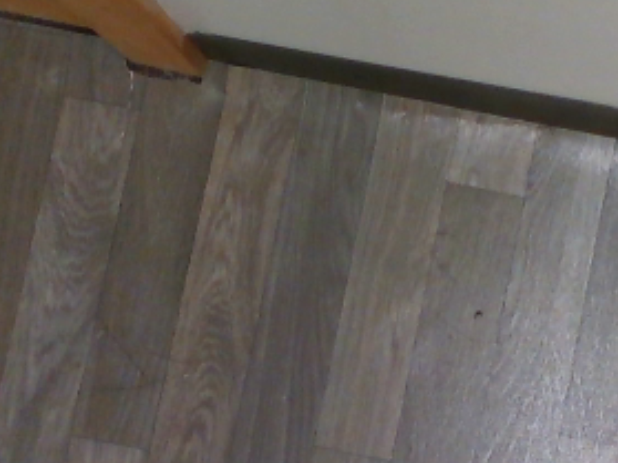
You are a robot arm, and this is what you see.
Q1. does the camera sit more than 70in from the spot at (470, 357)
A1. no

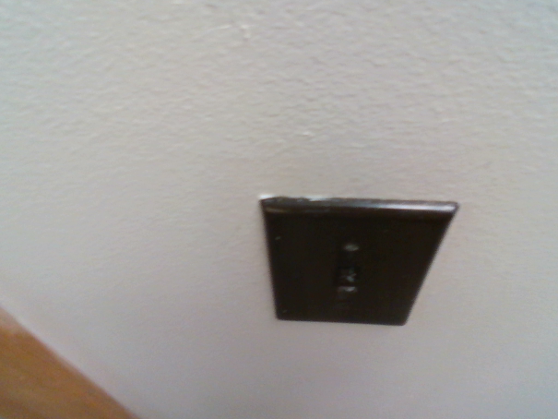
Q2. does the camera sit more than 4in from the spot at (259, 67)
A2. yes

